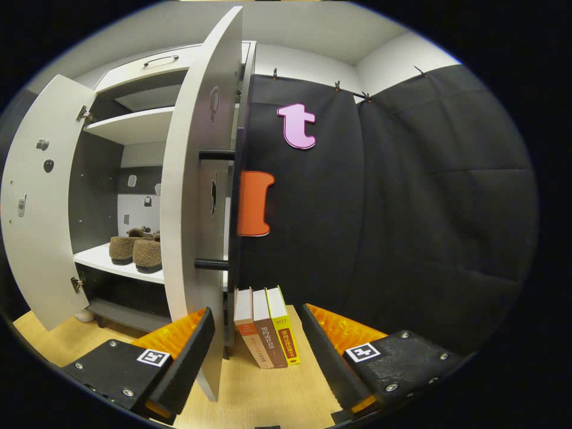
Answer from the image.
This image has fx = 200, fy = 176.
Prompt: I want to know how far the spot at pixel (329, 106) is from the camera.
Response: About 91.4 centimeters.

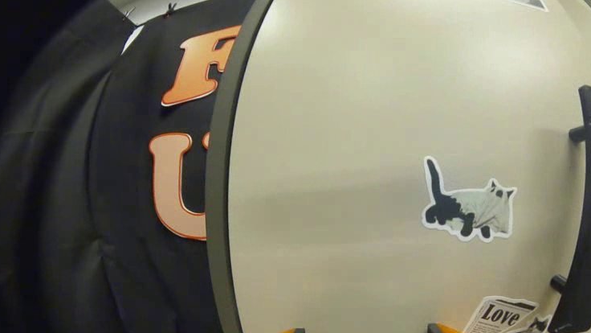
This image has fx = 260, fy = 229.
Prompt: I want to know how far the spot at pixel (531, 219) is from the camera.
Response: About 11.0 centimeters.

